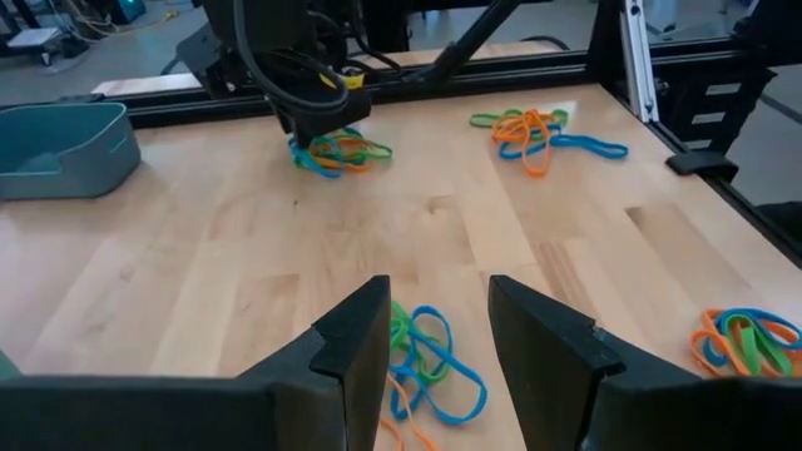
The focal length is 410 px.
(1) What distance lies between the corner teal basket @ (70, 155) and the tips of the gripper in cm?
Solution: 43.0
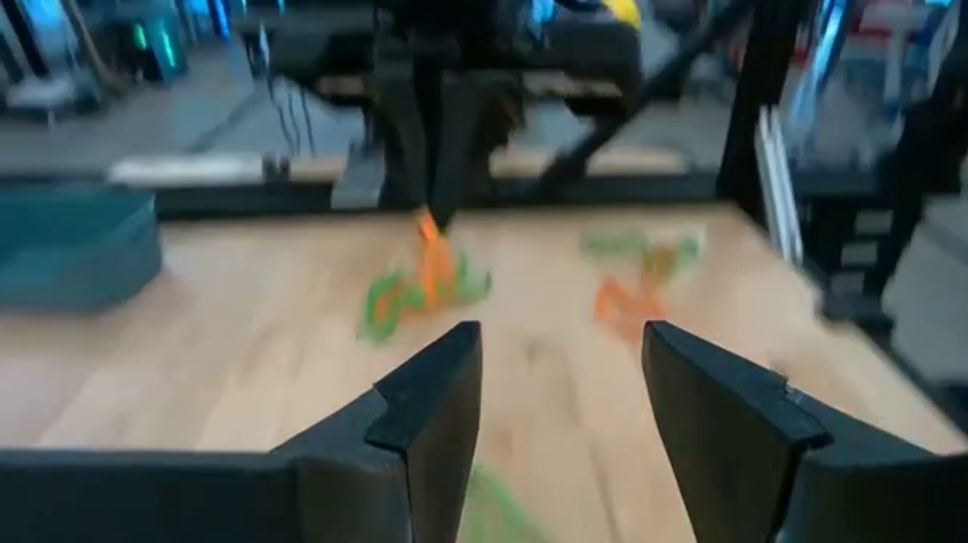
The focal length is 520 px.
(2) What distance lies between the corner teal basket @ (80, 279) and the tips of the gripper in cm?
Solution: 44.1
